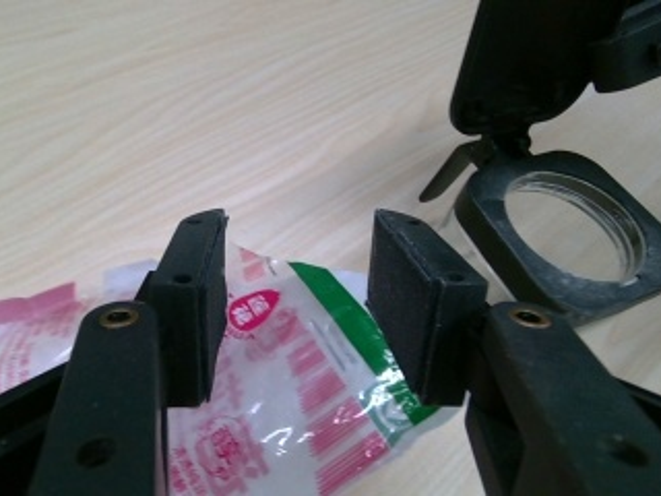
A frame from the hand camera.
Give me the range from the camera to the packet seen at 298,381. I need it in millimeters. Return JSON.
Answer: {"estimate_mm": 157}
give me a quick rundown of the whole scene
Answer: A black two-finger gripper is over a pale wood-grain table, with a crinkly plastic packet printed in pink, white and green beneath and between its fingers. To the right is a black hinged object with a round glass window in a squarish frame, its lid standing up.
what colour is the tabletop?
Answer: The tabletop is a light beige wood colour.
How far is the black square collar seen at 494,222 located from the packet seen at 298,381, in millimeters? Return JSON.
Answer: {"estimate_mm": 100}
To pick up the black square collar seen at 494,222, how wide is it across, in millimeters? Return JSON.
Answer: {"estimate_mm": 77}
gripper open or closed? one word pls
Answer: Open
